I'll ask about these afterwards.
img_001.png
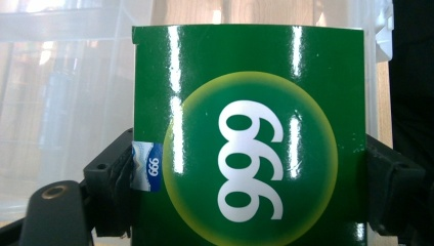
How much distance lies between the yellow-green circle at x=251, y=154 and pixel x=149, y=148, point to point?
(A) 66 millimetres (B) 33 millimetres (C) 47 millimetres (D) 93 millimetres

(B) 33 millimetres

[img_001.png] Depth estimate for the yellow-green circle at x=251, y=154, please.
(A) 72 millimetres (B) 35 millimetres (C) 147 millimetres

(A) 72 millimetres

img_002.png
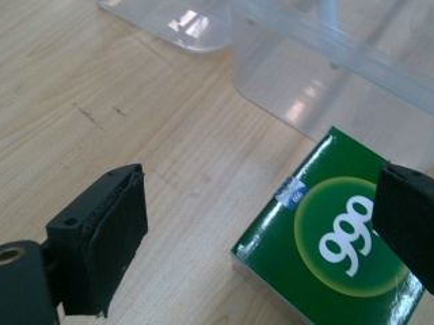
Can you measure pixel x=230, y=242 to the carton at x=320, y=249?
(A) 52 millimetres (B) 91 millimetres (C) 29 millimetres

(B) 91 millimetres

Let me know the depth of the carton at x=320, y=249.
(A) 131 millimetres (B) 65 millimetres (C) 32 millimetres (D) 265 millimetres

(A) 131 millimetres

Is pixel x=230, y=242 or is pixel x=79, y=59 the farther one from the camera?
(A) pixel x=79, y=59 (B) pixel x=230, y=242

(A) pixel x=79, y=59

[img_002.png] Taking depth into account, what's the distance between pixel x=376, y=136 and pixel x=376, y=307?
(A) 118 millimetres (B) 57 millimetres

(A) 118 millimetres

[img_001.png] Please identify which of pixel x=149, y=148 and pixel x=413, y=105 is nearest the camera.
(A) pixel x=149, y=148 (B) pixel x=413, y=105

(A) pixel x=149, y=148

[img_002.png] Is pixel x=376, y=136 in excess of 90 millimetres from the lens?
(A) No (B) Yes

(B) Yes

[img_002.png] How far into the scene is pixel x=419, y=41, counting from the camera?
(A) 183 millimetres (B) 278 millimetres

(B) 278 millimetres

